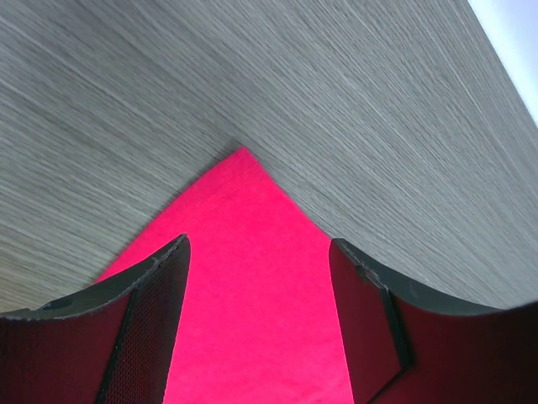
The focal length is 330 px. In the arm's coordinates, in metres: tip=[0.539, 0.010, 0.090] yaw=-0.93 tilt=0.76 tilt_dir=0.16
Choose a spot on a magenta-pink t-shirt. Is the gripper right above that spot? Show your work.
Magenta-pink t-shirt: at (253, 329)
Spot straight below the gripper: (218, 210)
Error right in the picture ≈ 0.025 m
Error up in the picture ≈ -0.095 m
Picture right, in the arm's axes = (cos(yaw), sin(yaw)) = (cos(-0.93), sin(-0.93)) = (0.598, -0.802)
Picture up, in the arm's axes = (-sin(yaw), cos(yaw)) = (0.802, 0.598)
Move = error right × picture right + error up × picture up = 0.025 × (0.598, -0.802) + (-0.095) × (0.802, 0.598) = (-0.061, -0.077) m
New position = tip + move = (0.539, 0.010) + (-0.061, -0.077) = (0.478, -0.067) m
Length of the move = √((-0.061)² + (-0.077)²) = 0.098 m
Lined up (within 0.02 m)? 0.098 ≥ 0.02, so no
